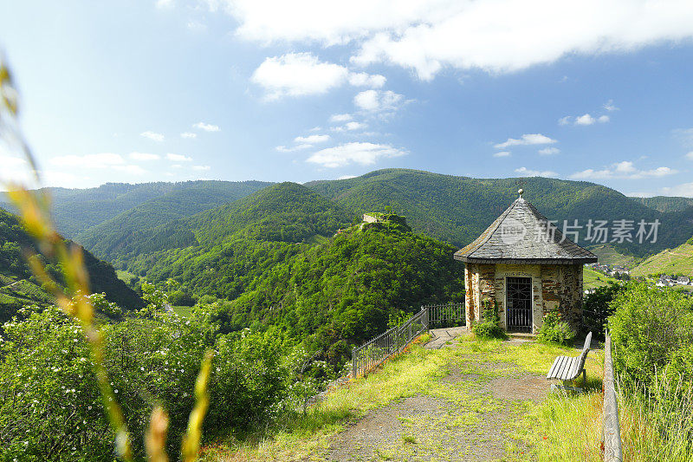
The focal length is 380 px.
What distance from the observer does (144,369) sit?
5.61 m

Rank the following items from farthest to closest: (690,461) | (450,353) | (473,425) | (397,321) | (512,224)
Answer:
1. (397,321)
2. (512,224)
3. (450,353)
4. (473,425)
5. (690,461)

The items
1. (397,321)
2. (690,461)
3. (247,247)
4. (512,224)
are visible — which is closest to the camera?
(690,461)

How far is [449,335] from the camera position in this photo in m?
13.9

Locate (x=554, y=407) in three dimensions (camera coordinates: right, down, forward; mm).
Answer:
(3681, 3122, 6746)

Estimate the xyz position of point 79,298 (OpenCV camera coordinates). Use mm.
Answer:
(-502, 127, 718)

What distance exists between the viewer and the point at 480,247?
13.6 m

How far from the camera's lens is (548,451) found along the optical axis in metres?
5.35

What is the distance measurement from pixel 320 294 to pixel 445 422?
31.9 meters

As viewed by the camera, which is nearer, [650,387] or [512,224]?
[650,387]

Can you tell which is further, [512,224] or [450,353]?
[512,224]

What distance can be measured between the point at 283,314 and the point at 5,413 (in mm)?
37455

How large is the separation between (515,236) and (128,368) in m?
12.7

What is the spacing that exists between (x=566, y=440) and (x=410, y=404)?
125 inches

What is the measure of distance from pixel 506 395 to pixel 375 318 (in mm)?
22425

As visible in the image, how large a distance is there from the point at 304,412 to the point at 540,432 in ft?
13.8

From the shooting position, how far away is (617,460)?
3.13 metres

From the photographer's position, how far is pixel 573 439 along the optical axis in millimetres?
5344

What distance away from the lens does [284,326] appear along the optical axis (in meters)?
36.9

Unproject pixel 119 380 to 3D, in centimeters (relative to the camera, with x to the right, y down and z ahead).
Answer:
(-311, 204, 522)

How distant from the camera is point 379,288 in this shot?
108ft

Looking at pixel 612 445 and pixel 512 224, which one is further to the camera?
pixel 512 224

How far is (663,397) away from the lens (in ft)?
17.5
